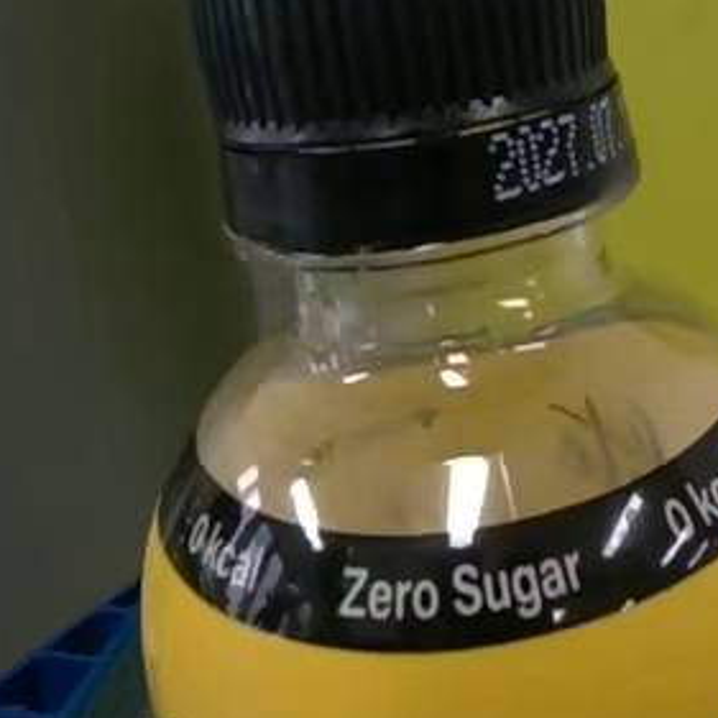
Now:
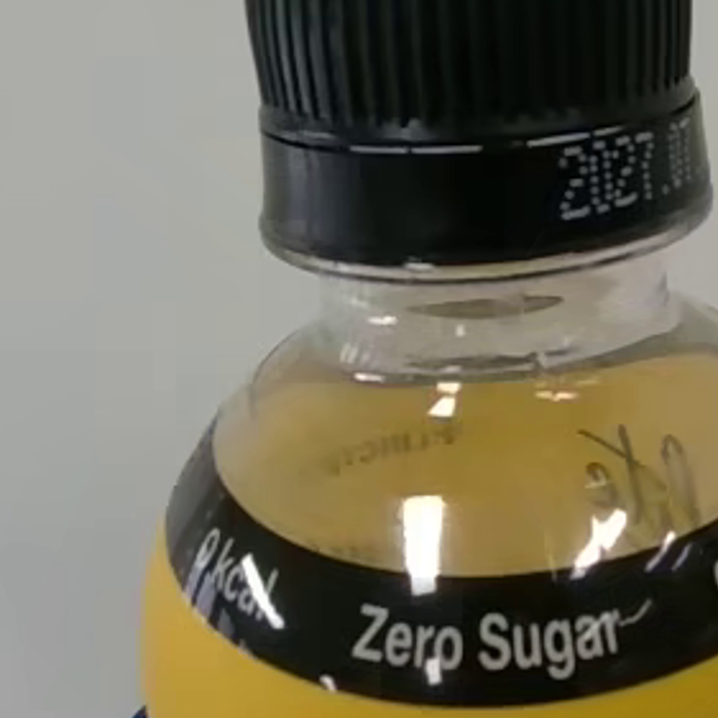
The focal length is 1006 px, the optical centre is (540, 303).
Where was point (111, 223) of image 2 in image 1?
out of view
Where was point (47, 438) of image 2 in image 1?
out of view
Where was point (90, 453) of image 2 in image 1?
out of view
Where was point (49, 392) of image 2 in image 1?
out of view
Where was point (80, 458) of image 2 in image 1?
out of view
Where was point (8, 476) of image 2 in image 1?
out of view
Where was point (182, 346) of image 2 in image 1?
out of view
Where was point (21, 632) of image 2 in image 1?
out of view
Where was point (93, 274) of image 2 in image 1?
out of view
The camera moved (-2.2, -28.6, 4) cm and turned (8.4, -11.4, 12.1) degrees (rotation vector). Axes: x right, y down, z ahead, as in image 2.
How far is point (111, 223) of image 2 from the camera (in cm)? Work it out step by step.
Match in image 1: out of view, so can't triangulate
Estimated depth ≈ 30.5 cm
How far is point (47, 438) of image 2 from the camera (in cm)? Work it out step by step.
Match in image 1: out of view, so can't triangulate
Estimated depth ≈ 32.3 cm
